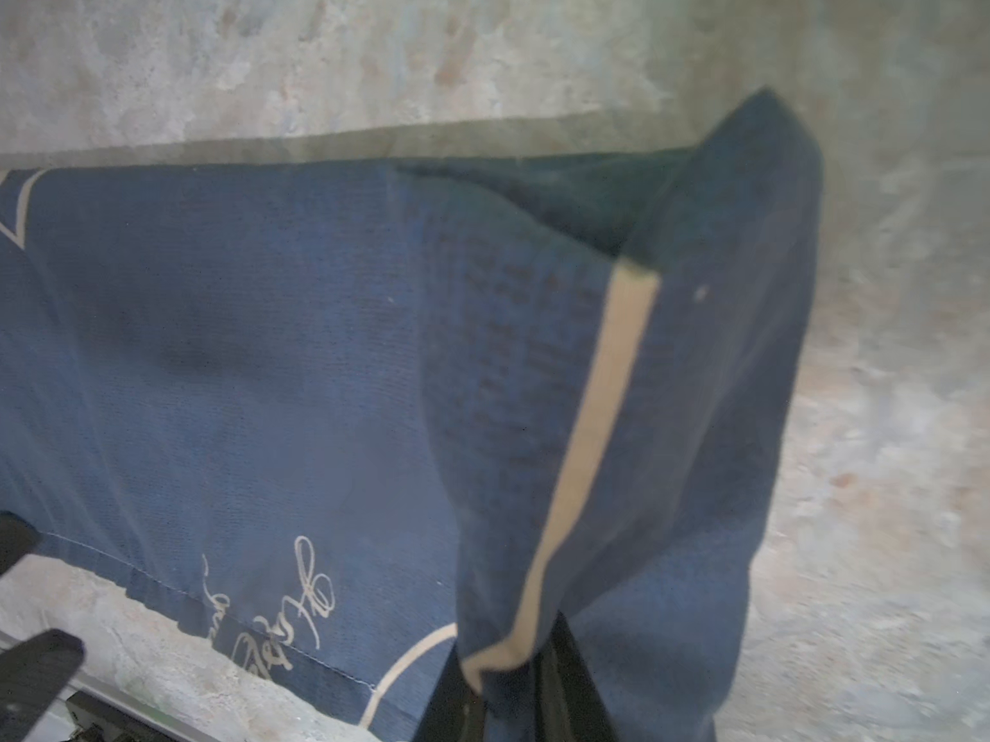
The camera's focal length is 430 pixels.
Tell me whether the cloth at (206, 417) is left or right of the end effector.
Left
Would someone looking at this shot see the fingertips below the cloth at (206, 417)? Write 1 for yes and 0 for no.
1
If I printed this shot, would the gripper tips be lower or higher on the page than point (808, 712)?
Higher
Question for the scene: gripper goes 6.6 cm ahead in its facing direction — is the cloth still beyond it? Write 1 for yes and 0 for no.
1
